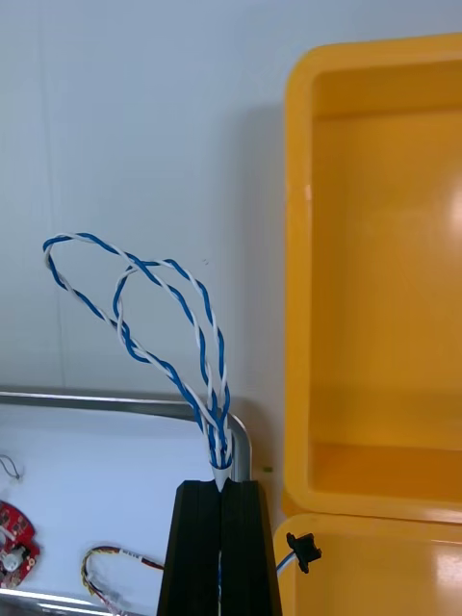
Could you estimate how far the orange bin wall @ (299, 290) is from the camera (centimetres)? Round it. Return JSON. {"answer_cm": 25}
Could you estimate how far the black connector @ (303, 550) is from the camera (centimetres)? Round it. Return JSON. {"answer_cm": 25}
Could you estimate how far the point at (297, 252) is from the camera (centimetres)? Round it. Return JSON. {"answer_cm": 24}
Could you estimate how far the point at (370, 560) is from the camera (centimetres)? Round it. Return JSON. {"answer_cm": 33}
Could you estimate how far the point at (272, 292) is from the camera (centimetres)? Round it. Return JSON. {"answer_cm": 32}
